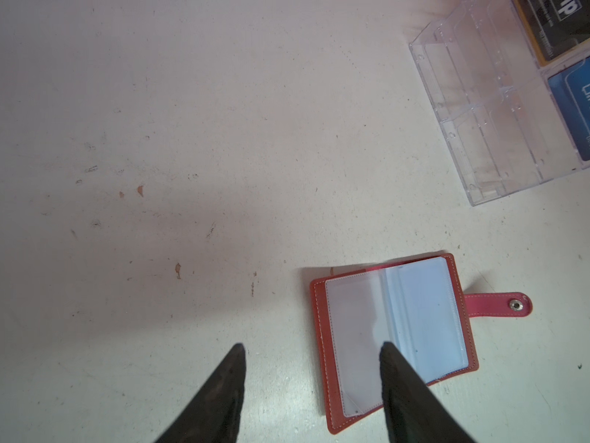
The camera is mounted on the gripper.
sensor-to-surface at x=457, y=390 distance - 223 millimeters.
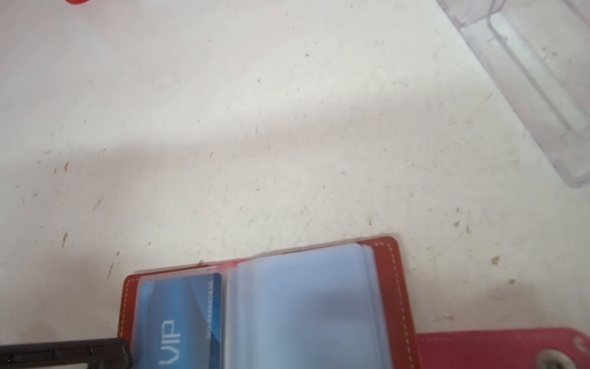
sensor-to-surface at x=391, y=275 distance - 140 millimeters.
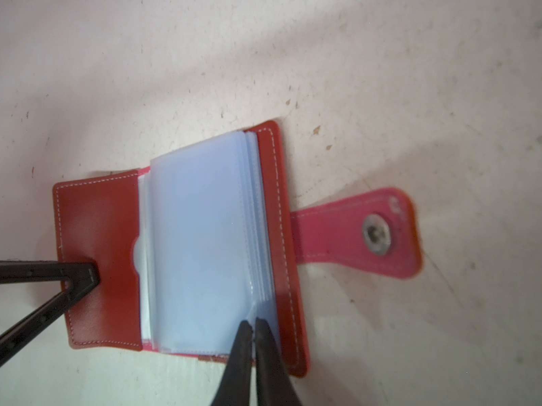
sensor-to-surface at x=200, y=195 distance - 109 millimeters.
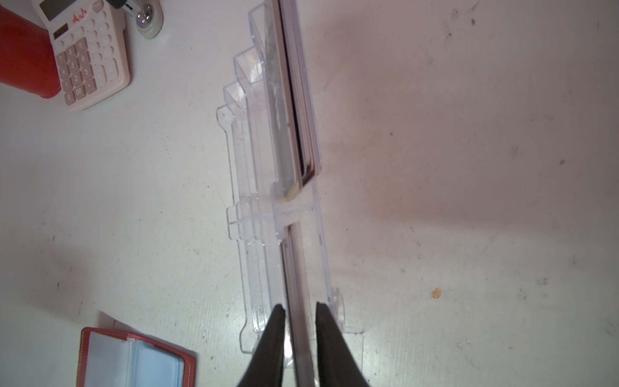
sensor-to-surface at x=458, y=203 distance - 161 millimeters.
